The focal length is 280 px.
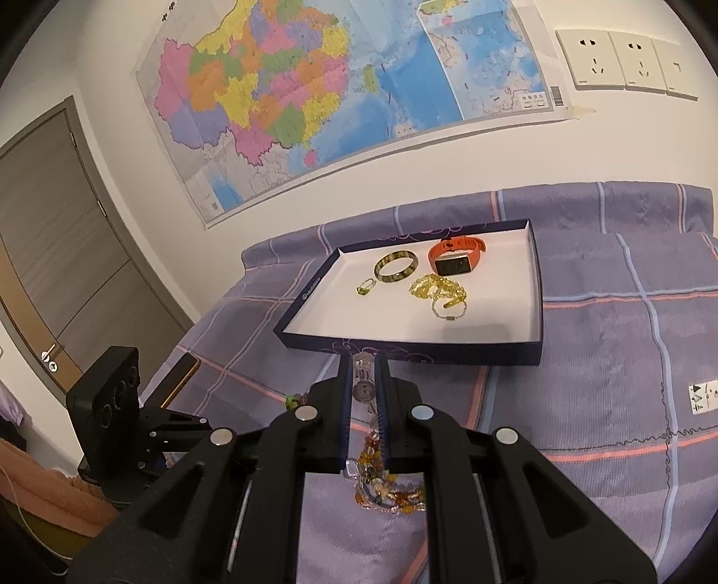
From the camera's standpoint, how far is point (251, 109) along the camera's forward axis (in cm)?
43.5

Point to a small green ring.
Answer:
(365, 288)

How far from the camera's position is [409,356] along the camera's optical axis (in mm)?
246

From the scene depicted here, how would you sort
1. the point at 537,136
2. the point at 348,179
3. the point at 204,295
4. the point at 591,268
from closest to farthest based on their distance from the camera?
the point at 591,268, the point at 537,136, the point at 348,179, the point at 204,295

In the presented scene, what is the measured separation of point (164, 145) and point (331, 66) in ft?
2.101

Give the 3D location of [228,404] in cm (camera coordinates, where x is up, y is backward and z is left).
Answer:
(-14.8, -30.2, 17.1)

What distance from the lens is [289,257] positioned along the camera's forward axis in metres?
0.627

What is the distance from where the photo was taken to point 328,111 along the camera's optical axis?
15.27 inches

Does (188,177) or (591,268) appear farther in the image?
(188,177)

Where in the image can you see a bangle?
(396, 268)

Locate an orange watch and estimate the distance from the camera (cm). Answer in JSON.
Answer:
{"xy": [456, 257], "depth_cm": 30.3}

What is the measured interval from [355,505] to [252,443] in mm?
145

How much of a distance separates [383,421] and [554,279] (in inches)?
10.36

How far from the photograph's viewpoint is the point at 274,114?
0.426 meters

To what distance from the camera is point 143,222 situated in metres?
1.045

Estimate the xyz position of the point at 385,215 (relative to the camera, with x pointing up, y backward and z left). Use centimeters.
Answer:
(12.8, -46.6, -4.2)

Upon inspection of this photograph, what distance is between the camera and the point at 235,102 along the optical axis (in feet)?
1.423

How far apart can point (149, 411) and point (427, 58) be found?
53.6 cm

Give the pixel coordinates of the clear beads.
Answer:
(363, 386)

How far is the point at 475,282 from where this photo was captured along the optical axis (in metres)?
0.293

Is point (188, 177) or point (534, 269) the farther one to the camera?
point (188, 177)
